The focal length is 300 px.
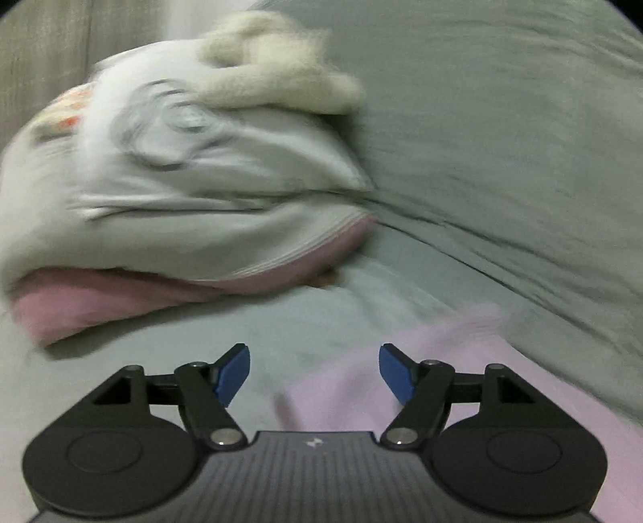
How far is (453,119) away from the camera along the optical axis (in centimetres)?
30.4

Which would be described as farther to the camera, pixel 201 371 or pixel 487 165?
pixel 487 165

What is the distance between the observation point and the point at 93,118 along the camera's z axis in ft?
0.728

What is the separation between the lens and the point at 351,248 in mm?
402

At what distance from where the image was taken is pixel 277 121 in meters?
0.341

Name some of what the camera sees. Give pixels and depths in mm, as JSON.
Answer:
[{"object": "grey-green sofa seat", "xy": [168, 354], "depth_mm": 254}, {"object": "sofa back cushion", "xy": [502, 141], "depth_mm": 267}, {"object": "lilac knitted garment", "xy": [469, 349], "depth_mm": 265}]

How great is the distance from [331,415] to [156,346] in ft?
0.583

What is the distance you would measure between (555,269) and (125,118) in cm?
49.1

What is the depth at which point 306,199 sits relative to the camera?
37.1 cm

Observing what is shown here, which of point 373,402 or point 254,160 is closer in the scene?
point 373,402

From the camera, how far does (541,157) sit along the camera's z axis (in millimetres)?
236

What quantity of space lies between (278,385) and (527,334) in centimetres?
26.9

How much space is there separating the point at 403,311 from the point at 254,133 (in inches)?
10.41

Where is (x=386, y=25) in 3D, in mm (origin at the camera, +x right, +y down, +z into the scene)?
(109, -386, 326)

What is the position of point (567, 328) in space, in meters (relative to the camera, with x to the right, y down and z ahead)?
(0.279, 0.055, 0.241)

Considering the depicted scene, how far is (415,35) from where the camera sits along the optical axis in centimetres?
30.0

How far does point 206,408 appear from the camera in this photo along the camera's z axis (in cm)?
7.2

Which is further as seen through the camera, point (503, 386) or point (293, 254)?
point (293, 254)
